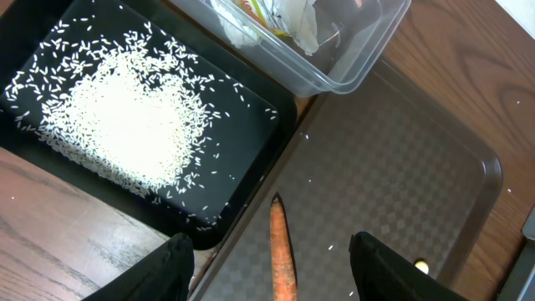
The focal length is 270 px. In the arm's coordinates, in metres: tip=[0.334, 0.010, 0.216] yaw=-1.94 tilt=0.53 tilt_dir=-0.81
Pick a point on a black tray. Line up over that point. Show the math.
Black tray: pixel (30, 17)
Spot straight below the gripper: (220, 182)
Offset right in the image ≈ -0.180 m
Offset up in the image ≈ 0.159 m
Image right, in the arm's axes = (cos(yaw), sin(yaw)) = (cos(-1.94), sin(-1.94)) = (-0.361, -0.933)
Image up, in the arm's axes = (-sin(yaw), cos(yaw)) = (0.933, -0.361)
Move = offset right × image right + offset up × image up = -0.180 × (-0.361, -0.933) + 0.159 × (0.933, -0.361) = (0.213, 0.111) m
New position = tip + move = (0.334, 0.010) + (0.213, 0.111) = (0.547, 0.121) m
Distance to move = √(0.213² + 0.111²) = 0.240 m
Already lined up (within 0.02 m)? 0.240 ≥ 0.02, so no
